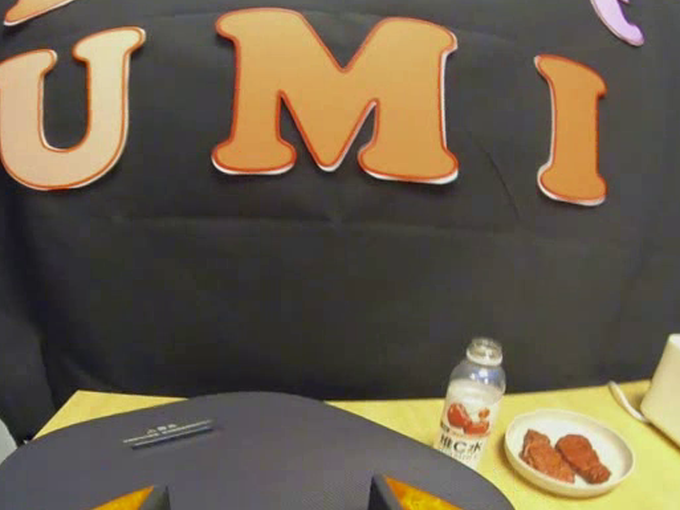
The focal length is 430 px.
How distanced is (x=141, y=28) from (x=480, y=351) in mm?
714

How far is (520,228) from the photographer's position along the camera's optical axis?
0.655 meters

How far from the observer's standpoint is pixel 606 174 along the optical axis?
649 millimetres

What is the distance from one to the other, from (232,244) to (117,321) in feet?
0.869

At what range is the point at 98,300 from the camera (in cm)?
64.0

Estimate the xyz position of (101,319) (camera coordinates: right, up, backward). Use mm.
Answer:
(-416, -122, -649)

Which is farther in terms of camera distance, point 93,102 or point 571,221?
point 571,221

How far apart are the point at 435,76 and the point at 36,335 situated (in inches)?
37.60

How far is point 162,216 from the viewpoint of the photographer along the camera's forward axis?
2.009ft

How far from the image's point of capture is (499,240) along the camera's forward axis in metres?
0.657

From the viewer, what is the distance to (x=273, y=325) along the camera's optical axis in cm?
66.2

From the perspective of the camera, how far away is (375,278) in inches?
25.84

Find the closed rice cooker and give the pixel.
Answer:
[232, 484]

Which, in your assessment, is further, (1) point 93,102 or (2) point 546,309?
(2) point 546,309

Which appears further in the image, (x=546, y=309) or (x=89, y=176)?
(x=546, y=309)

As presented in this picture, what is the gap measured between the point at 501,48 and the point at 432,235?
386 mm

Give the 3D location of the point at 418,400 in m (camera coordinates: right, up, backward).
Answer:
(0.148, -0.287, -0.706)

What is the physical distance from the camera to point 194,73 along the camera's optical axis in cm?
56.4
